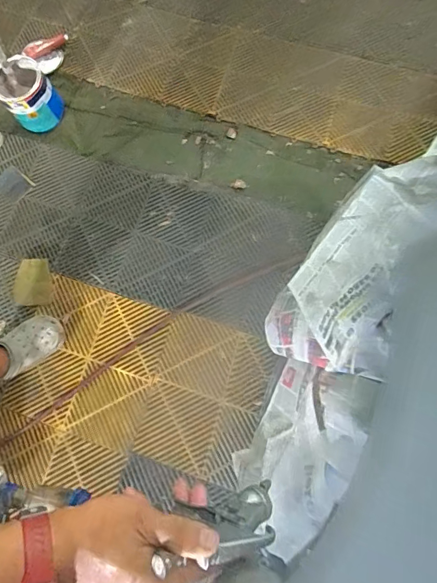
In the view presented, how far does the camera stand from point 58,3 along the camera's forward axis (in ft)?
4.41

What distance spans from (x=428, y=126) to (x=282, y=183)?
51.4 centimetres

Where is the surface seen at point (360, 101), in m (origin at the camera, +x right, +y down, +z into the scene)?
(0.497, -0.678, 1.446)

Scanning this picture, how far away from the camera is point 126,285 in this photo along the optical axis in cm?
124.0

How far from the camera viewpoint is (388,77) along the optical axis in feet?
4.81

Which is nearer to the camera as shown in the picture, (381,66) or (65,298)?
(65,298)

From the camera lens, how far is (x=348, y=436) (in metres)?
0.73

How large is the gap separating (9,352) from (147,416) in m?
0.42

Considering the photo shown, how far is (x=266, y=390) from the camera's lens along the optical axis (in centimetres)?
124.3

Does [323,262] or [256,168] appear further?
[256,168]

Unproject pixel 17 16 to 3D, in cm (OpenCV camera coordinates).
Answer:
(-75.0, -103.4, 130.7)

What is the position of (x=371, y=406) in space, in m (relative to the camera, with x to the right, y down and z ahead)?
(0.218, 0.158, 0.687)

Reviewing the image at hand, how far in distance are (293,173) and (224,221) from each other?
29.0 centimetres

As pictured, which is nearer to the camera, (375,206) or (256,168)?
(375,206)

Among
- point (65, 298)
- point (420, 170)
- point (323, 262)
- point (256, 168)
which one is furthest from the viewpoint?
point (256, 168)

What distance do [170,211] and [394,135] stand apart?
2.604 ft

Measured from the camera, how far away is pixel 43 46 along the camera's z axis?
51.47 inches

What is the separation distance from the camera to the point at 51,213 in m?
1.23

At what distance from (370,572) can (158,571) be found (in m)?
0.38

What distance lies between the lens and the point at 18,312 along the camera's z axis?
1191 mm

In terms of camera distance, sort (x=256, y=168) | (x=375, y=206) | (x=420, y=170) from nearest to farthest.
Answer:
(x=420, y=170) → (x=375, y=206) → (x=256, y=168)

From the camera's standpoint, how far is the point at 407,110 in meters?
1.44

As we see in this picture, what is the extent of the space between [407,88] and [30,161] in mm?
1332
